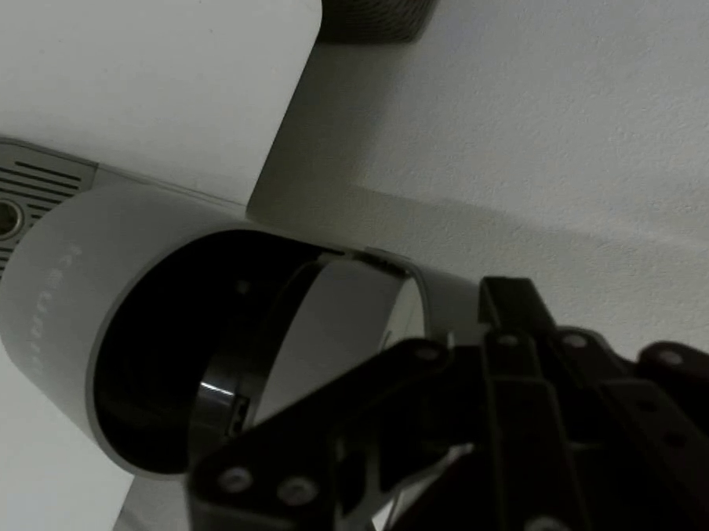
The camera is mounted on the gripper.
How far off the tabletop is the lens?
452 millimetres

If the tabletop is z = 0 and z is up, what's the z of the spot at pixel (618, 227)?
288 millimetres

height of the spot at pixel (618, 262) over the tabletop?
300 millimetres

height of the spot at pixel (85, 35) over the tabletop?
0 millimetres

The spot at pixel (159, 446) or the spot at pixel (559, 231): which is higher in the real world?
the spot at pixel (159, 446)

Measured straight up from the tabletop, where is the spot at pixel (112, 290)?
266 millimetres

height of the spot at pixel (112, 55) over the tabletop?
0 millimetres

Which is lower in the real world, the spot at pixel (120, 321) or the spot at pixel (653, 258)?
the spot at pixel (120, 321)

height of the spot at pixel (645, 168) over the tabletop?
294 millimetres

